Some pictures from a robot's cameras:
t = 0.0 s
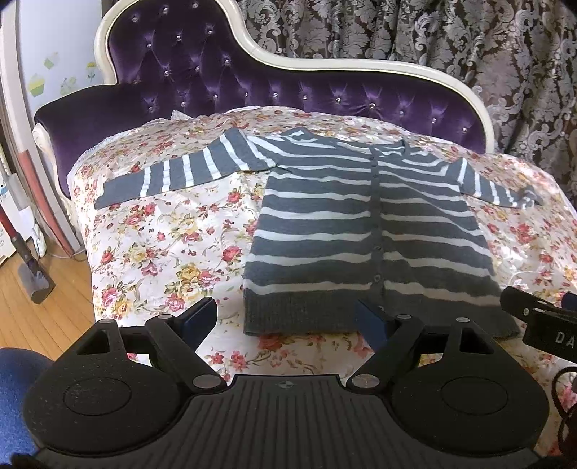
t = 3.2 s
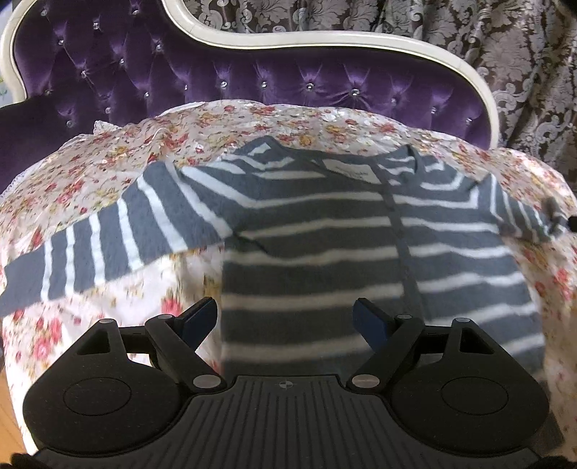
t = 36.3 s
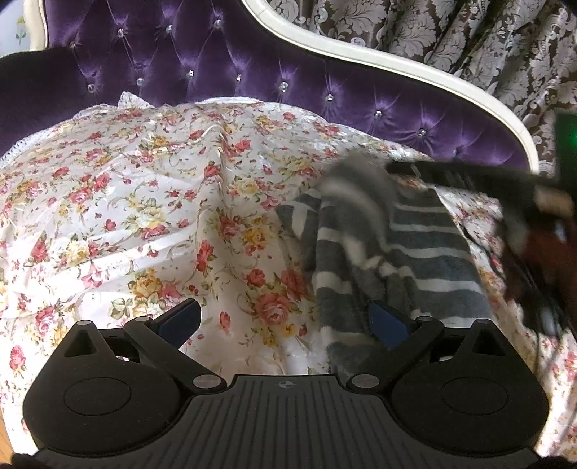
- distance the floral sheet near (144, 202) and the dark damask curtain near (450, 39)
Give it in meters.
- Around 0.606 meters
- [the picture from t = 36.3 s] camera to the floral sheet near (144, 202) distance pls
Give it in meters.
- Around 0.245 meters
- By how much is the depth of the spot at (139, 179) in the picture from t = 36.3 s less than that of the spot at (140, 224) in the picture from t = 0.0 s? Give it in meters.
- 0.091 meters
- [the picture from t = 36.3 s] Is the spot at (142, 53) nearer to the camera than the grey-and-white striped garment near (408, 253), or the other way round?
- The grey-and-white striped garment near (408, 253)
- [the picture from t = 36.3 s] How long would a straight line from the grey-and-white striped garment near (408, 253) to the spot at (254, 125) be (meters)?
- Around 0.294 meters
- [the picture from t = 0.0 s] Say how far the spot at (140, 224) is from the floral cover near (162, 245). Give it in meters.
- Around 0.064 meters
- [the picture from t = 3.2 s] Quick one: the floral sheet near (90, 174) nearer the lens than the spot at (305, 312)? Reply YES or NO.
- NO
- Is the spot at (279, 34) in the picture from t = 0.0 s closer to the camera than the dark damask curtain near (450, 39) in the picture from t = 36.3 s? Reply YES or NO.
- NO
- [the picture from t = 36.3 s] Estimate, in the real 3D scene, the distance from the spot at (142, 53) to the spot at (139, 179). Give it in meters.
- Around 0.345 meters
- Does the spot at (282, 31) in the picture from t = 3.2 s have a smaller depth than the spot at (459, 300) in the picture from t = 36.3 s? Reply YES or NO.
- NO
